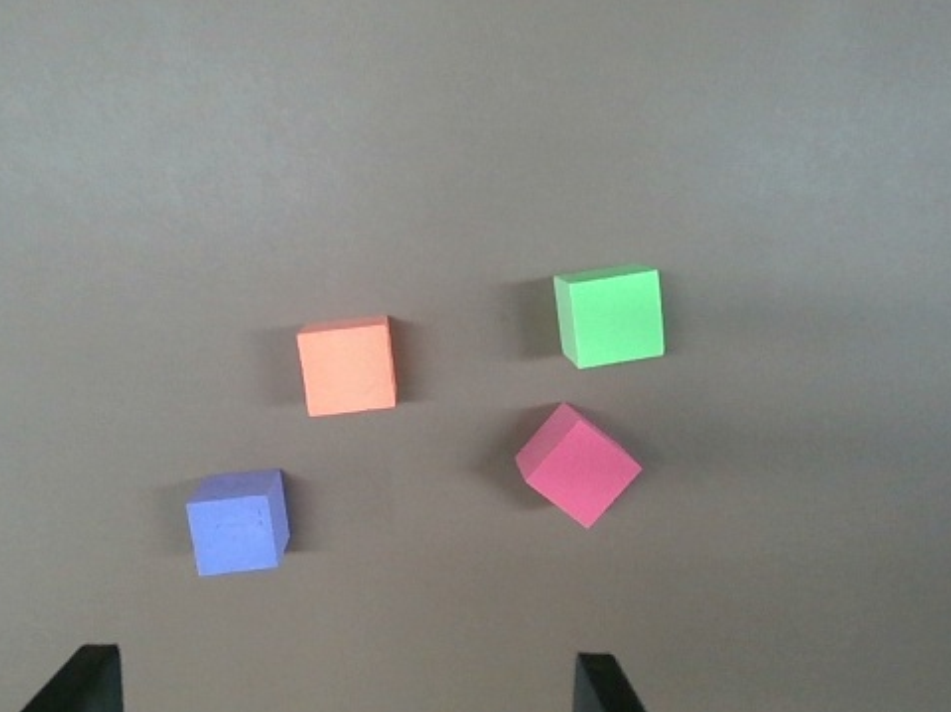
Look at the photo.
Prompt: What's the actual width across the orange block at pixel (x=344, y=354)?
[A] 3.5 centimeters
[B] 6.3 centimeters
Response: [B]

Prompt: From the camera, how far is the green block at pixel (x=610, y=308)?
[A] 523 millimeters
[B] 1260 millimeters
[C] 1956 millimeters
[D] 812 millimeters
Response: [A]

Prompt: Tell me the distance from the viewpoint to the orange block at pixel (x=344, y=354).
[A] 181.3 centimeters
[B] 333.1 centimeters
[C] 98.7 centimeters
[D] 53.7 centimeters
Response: [D]

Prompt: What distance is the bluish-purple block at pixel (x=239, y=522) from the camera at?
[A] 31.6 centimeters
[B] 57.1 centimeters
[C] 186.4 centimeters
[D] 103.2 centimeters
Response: [B]

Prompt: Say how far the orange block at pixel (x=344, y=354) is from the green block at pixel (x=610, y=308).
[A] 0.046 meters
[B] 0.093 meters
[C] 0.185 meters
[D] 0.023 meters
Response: [C]

